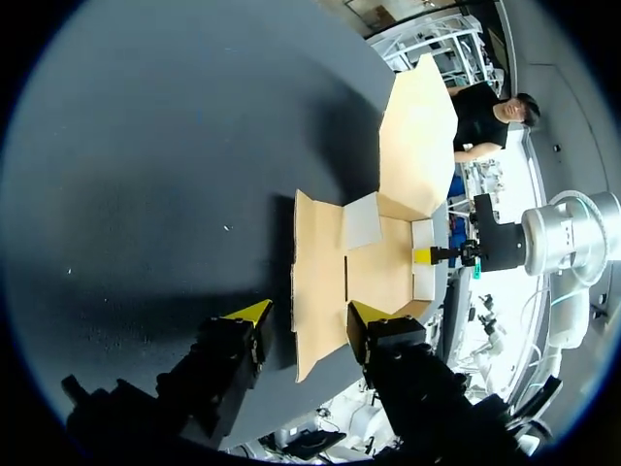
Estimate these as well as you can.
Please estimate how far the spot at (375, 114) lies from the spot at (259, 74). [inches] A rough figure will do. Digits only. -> 8
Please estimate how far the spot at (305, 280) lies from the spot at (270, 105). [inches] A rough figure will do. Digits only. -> 6
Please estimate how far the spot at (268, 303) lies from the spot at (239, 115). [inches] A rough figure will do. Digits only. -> 5
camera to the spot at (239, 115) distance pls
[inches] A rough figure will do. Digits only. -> 5
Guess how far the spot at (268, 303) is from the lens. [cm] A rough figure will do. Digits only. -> 11
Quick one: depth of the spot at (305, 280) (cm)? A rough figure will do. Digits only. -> 14
